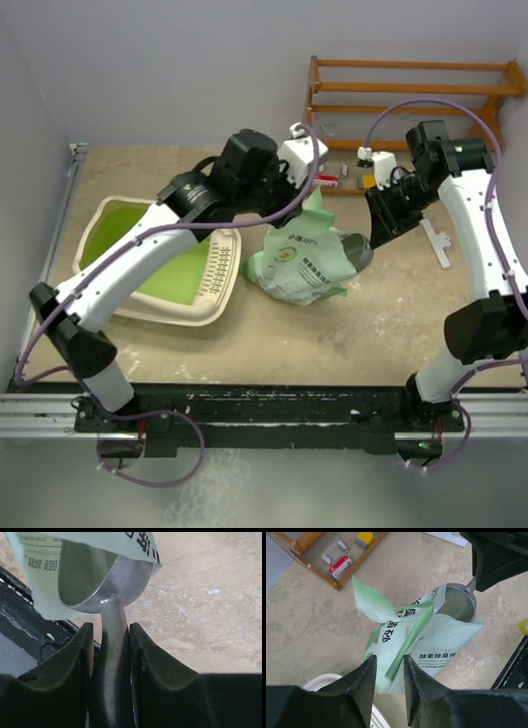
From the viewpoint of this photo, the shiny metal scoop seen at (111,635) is 5 in away.
